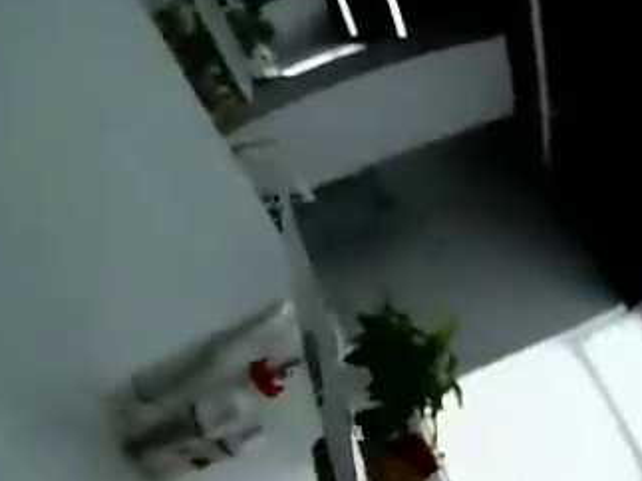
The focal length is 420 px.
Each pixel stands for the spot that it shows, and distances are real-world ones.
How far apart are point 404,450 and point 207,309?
1.085 m

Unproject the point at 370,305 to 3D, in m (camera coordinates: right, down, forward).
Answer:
(0.350, 0.452, 2.924)

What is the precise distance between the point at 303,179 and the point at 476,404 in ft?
5.627

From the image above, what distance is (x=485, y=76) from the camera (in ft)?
8.948

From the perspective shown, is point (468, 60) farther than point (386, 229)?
No

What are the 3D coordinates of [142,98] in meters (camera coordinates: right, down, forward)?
(-0.326, -0.275, 0.697)

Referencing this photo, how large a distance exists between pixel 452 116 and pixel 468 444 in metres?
2.248

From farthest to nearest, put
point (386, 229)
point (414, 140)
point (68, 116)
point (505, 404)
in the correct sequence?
point (386, 229) > point (414, 140) > point (505, 404) > point (68, 116)

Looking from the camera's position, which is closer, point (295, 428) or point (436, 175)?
point (295, 428)

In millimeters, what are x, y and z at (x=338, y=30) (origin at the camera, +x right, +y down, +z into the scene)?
(160, -2797, 5076)

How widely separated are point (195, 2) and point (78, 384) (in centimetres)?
227.3

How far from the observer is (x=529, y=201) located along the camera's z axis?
308.4 cm

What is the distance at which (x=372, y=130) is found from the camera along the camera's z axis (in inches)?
115.03

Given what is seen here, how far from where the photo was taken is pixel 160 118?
75.2 centimetres

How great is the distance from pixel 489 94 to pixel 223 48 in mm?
1853

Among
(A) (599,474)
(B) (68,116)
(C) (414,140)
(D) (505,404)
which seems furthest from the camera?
(C) (414,140)

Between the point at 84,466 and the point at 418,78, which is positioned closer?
the point at 84,466

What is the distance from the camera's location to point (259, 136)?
2803 millimetres

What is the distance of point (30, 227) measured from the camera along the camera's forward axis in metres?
0.308

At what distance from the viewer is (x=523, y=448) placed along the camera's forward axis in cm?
194.7

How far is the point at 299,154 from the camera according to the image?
2.945 meters

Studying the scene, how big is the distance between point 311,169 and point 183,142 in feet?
7.397

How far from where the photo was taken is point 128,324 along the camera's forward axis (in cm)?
39.2
